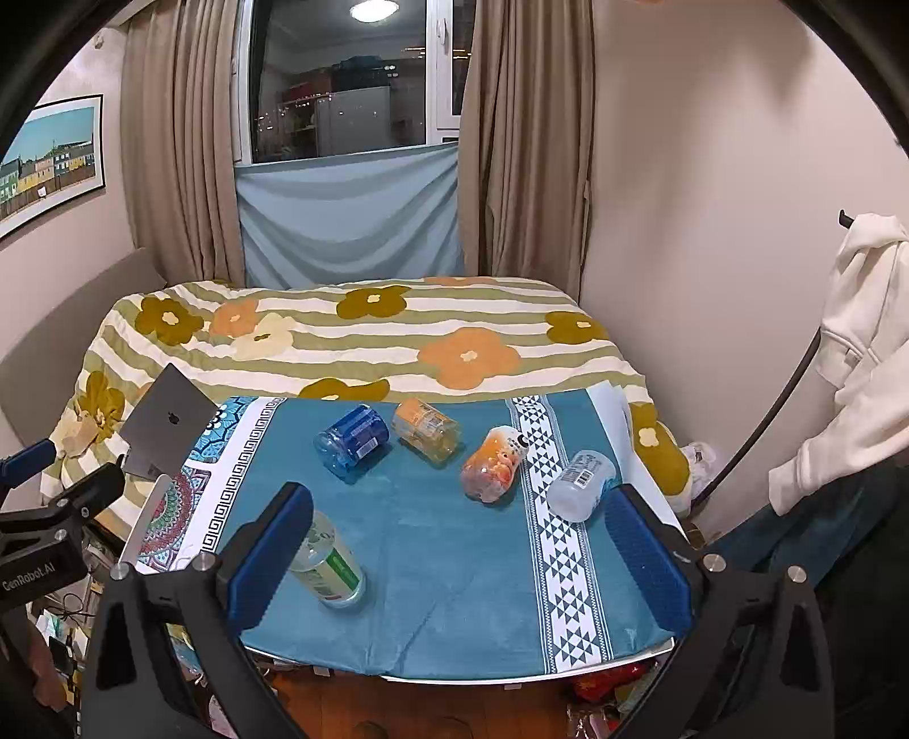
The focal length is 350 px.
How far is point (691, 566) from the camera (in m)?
0.06
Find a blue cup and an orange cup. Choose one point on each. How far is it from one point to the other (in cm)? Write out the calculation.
Blue cup: pixel (353, 435), depth ≈ 42.2 cm
Orange cup: pixel (493, 464), depth ≈ 38.9 cm
Gap in the image plane ≈ 17.3 cm
Depth gap = 42.2 - 38.9 = 3.3 cm
Distance = sqrt(gap in the image plane^2 + depth gap^2) = sqrt(17.3^2 + 3.3^2) = 17.6 cm
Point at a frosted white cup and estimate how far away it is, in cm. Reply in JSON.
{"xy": [583, 485], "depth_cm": 35.9}
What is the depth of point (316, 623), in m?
0.28
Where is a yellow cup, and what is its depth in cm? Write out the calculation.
Pixel: (428, 430)
Edge pixels: (394, 411), (457, 450)
Apparent size = sqrt((457 - 394)^2 + (450 - 411)^2) = 74 px
True size ≈ 9.9 cm
Distance from the camera = focal length * true size / apparent size = 350 * 9.9 / 74 = 46.8 cm
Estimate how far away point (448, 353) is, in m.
0.99
